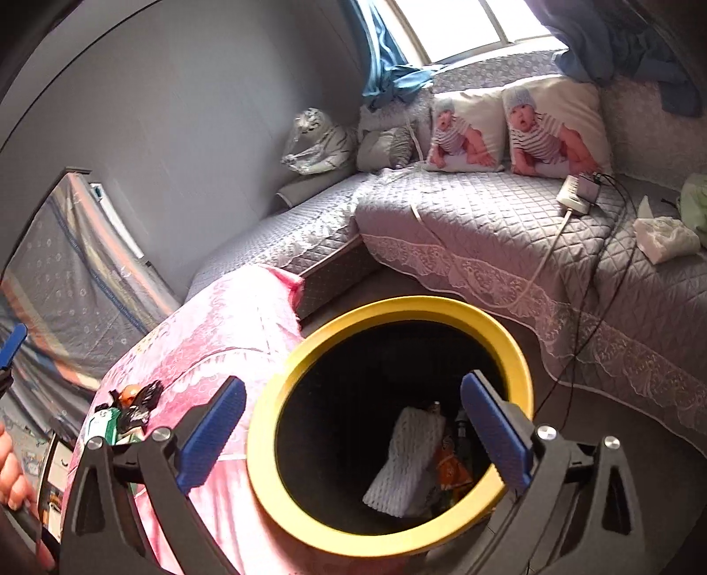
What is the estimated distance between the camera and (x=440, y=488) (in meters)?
0.274

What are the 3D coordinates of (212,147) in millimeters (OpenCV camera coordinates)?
(-1030, -1128, 1563)

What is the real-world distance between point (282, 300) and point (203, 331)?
0.258 meters

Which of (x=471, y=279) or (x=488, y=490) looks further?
(x=471, y=279)

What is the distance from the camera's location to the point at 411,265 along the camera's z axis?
0.934 m

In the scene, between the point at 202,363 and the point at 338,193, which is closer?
the point at 202,363

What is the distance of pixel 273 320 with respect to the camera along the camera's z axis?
1.724 ft

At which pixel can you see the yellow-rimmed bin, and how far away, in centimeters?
(390, 413), 37.0 centimeters

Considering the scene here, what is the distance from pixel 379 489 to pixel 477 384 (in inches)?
11.25

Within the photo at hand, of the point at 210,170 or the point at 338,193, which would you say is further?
the point at 210,170

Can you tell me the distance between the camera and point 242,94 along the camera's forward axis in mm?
1483

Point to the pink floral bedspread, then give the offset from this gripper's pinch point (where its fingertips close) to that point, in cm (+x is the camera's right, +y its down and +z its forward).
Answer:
(230,327), offset (-20.9, 0.9, 29.8)

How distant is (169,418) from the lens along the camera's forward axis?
279mm

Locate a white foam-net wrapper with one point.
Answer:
(407, 460)

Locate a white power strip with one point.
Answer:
[574,195]

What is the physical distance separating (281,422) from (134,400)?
0.286m

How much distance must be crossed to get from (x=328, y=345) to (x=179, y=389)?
0.779 ft

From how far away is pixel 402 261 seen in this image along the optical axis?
0.978 m

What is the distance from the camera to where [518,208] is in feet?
1.772

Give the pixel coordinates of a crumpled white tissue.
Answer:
(663, 239)

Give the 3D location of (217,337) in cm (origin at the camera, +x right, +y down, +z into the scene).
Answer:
(-22.1, 5.9, 40.2)

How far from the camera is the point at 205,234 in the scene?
178.8 cm

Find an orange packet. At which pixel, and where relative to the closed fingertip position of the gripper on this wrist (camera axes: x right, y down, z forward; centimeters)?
(451, 471), offset (12.3, 17.9, 15.0)
